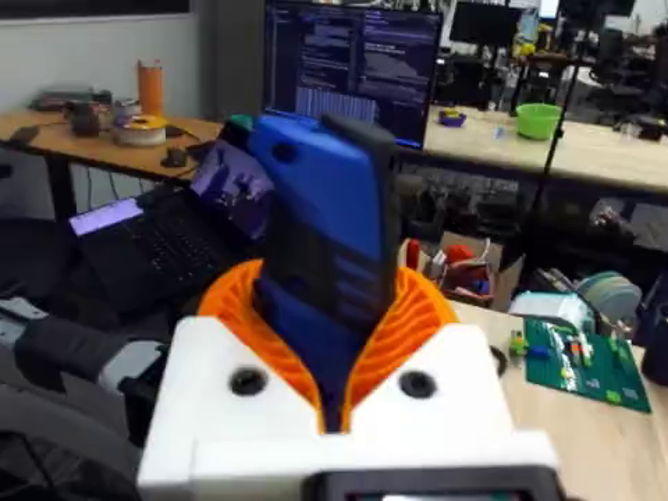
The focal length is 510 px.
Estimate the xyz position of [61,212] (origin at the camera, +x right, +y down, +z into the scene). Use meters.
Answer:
(-1.294, -0.182, 2.374)

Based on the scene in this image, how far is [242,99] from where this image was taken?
3.37 metres

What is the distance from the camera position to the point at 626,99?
5606mm

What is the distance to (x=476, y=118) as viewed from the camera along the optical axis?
8.524ft

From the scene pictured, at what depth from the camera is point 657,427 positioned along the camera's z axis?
0.66m

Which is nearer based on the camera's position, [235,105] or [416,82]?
[416,82]

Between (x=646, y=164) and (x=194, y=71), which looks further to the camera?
(x=194, y=71)

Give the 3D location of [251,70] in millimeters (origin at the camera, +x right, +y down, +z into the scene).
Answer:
(-537, -1167, 3260)

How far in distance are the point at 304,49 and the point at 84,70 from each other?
148.0 cm

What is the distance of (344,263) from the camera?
15.8 cm

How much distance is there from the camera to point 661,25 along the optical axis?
5.80m

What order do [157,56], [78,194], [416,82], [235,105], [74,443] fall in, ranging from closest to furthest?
[74,443], [416,82], [78,194], [157,56], [235,105]

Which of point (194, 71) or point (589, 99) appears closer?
point (194, 71)

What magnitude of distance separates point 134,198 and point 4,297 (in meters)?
0.67

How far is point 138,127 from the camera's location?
70.08 inches

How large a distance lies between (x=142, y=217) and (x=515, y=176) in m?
1.46

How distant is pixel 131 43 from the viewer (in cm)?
271.1

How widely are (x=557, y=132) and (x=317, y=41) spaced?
2.961ft

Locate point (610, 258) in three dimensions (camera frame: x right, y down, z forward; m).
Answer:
(1.031, 0.028, 1.941)

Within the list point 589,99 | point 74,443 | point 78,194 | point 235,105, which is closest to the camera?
point 74,443

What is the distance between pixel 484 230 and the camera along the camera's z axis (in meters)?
2.63

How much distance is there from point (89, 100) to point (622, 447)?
2296mm

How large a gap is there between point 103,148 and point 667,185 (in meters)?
2.00
